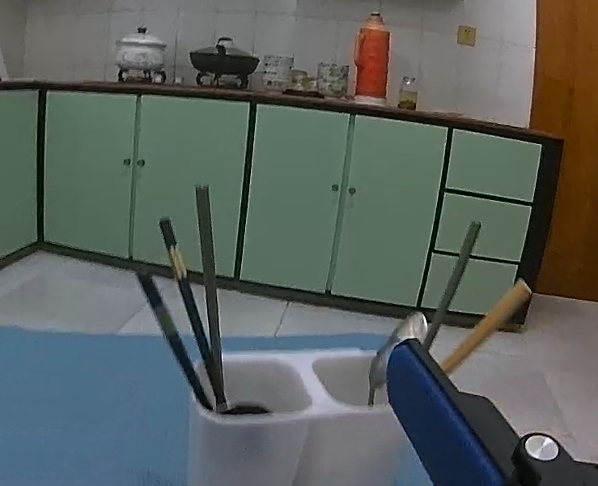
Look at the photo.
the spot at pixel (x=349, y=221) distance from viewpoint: 1852 millimeters
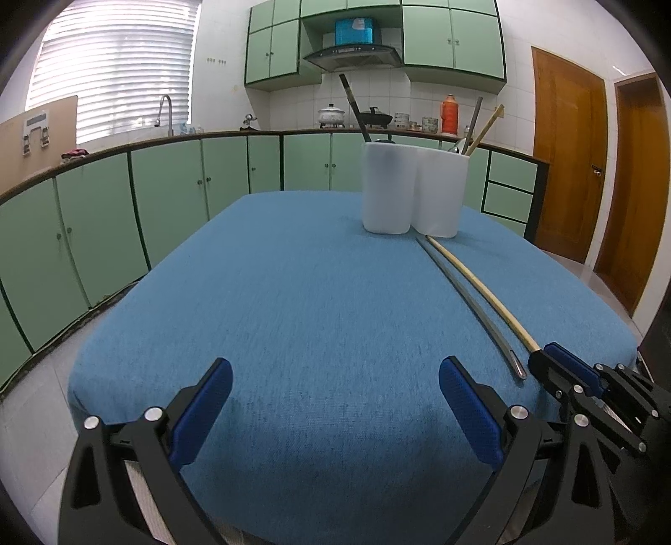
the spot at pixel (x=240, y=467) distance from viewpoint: 87 millimeters
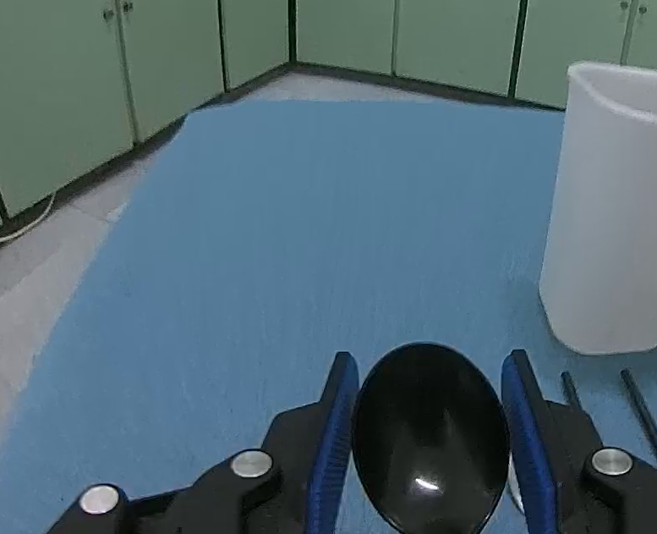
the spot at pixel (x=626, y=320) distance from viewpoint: 204 millimeters
